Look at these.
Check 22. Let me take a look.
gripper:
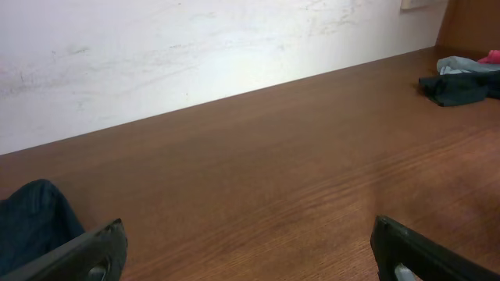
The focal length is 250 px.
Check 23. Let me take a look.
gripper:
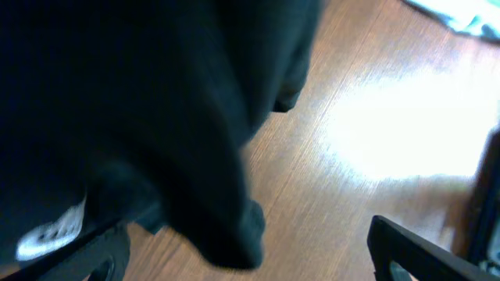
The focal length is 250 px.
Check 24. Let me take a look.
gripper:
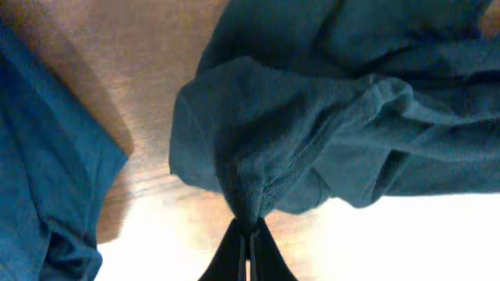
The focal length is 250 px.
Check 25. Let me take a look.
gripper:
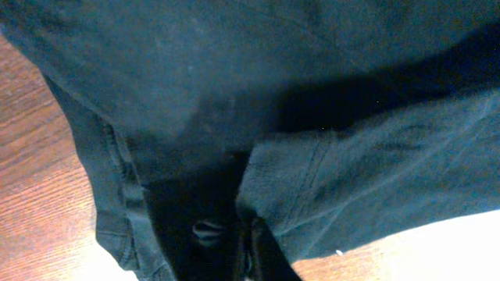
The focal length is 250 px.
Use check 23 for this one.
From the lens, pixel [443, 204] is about 0.34 meters away.
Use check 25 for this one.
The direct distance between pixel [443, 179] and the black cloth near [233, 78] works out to 0.12 meters.
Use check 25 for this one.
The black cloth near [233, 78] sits 0.12 meters from the camera.
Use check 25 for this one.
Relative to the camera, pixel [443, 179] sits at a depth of 0.13 meters.
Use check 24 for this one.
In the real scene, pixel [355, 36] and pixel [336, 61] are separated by 0.02 meters, point to point.
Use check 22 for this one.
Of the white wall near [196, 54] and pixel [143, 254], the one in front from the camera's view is pixel [143, 254].
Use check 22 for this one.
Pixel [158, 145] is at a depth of 0.49 meters.
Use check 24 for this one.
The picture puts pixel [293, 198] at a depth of 0.19 meters.
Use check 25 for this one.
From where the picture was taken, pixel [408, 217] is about 0.14 meters away.
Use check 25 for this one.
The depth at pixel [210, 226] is 0.14 meters.
